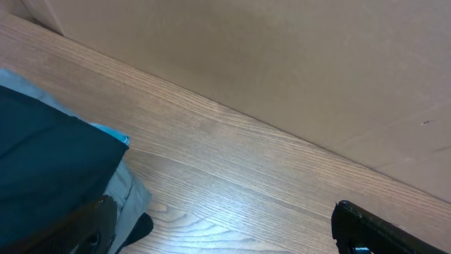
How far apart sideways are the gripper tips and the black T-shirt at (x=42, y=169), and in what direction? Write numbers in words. left by two hundred twenty-five millimetres
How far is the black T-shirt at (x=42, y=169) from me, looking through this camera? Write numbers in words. two hundred seventy-eight millimetres
